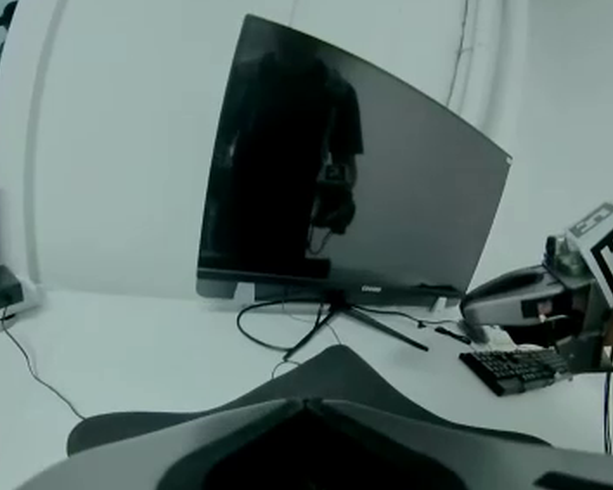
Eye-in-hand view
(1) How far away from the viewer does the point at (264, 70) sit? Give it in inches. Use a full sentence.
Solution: From where the picture was taken, the point at (264, 70) is about 12.3 in away.
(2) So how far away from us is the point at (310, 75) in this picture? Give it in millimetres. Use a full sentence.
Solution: In this image, the depth of the point at (310, 75) is roughly 334 mm.
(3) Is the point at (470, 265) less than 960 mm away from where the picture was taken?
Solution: yep
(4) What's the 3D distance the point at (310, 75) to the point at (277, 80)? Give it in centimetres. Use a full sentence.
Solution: The Euclidean distance from the point at (310, 75) to the point at (277, 80) measures 4.8 cm.
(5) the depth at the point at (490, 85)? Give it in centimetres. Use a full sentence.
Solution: The distance between the lens and the point at (490, 85) is 75.6 cm.
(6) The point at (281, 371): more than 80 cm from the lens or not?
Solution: nope
